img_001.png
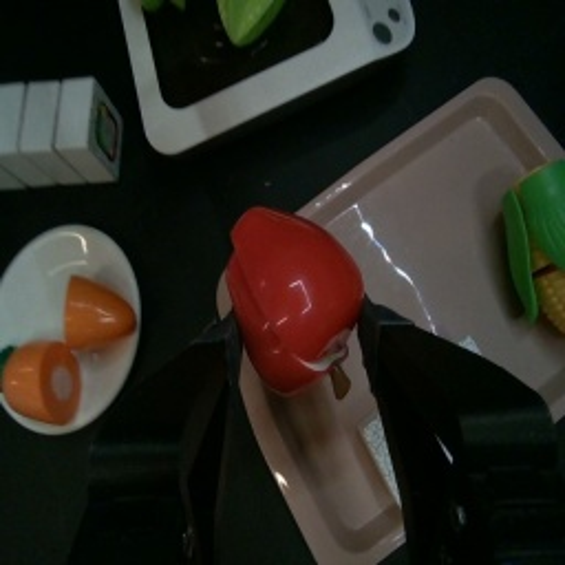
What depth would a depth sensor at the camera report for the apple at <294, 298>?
Approximately 11.4 cm
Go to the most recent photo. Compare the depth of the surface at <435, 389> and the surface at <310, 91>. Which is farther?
The surface at <310, 91>
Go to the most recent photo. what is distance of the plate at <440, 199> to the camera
Approximately 22.3 cm
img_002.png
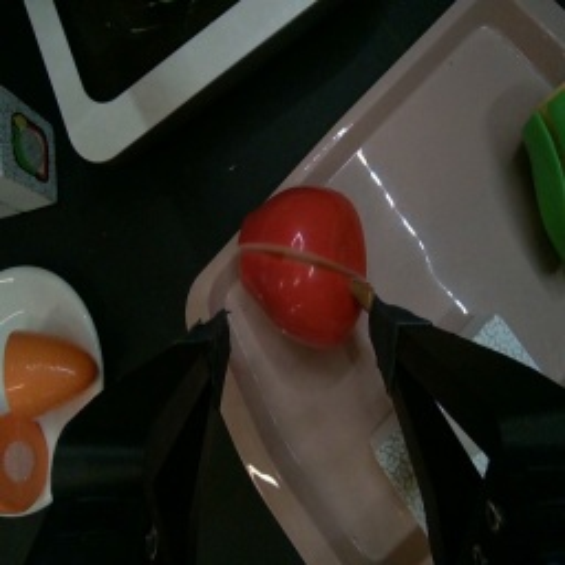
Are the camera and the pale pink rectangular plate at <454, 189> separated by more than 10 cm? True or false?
True
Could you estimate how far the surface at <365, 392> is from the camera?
Approximately 17.1 cm
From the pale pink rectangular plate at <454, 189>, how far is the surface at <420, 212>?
Approximately 1.9 cm
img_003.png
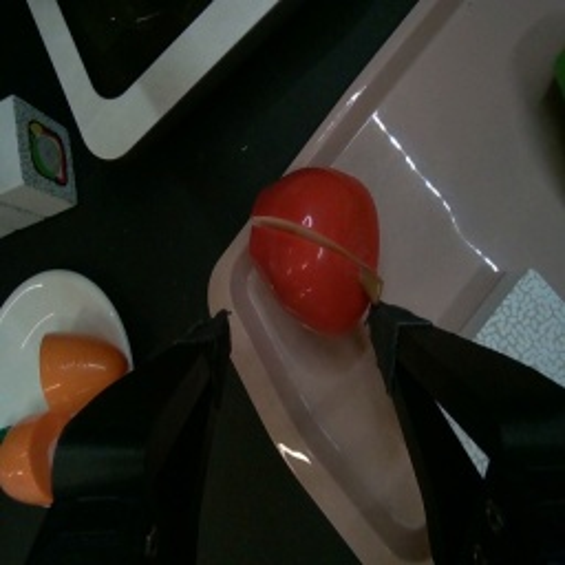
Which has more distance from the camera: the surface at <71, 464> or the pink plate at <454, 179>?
The pink plate at <454, 179>
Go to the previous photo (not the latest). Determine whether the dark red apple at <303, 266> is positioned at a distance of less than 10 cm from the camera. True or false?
False
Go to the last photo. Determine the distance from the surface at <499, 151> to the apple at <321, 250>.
Approximately 10.1 cm
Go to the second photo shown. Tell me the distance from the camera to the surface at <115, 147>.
Approximately 16.1 cm
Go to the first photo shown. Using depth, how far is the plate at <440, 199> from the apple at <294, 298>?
Approximately 15.3 cm
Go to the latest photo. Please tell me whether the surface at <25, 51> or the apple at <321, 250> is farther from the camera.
The surface at <25, 51>
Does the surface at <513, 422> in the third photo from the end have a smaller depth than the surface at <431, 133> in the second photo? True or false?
True
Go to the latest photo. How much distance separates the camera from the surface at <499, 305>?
Approximately 13.8 cm
